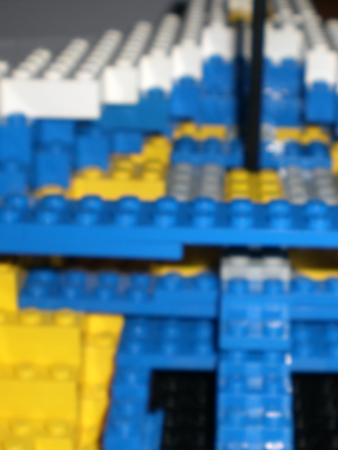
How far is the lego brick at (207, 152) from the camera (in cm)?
28.2
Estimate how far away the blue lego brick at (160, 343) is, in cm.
22.6
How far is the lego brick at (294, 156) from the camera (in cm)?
28.5
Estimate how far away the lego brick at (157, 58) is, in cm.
30.1
